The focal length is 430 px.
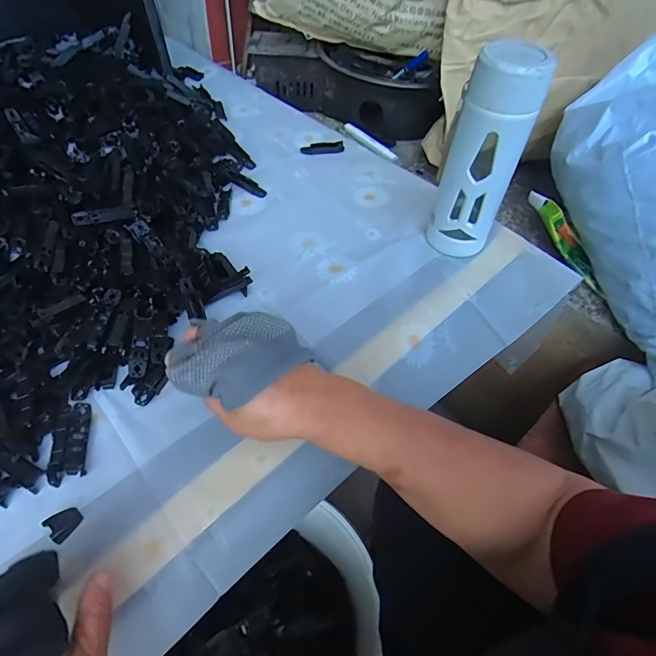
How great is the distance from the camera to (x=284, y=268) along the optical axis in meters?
0.494

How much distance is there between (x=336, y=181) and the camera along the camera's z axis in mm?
603

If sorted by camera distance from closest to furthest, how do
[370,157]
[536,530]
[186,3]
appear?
[536,530] → [370,157] → [186,3]

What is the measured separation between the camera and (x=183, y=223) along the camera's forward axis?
50.1cm

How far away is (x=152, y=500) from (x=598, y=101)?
71.5cm

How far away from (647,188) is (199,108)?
2.067 ft

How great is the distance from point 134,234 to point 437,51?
59.6 cm

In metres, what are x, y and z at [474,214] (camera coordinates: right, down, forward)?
(0.159, -0.124, 0.466)

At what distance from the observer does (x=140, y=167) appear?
0.525m

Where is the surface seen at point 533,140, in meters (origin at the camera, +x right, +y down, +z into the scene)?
(0.342, -0.312, 0.713)

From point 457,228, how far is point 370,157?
0.227 metres

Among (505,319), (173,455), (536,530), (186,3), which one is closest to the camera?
(536,530)

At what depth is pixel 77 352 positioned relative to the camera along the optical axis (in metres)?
0.393

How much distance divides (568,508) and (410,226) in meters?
0.359

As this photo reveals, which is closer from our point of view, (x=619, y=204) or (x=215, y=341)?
(x=215, y=341)

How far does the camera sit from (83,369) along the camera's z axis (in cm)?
39.3

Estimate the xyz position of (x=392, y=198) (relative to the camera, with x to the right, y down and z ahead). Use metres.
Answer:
(0.087, -0.176, 0.583)

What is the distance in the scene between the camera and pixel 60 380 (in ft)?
1.247

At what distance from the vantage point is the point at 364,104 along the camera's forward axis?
849 millimetres

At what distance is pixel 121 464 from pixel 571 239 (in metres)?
0.658

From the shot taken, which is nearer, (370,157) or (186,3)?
(370,157)

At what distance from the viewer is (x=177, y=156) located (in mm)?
552

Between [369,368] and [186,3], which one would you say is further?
[186,3]
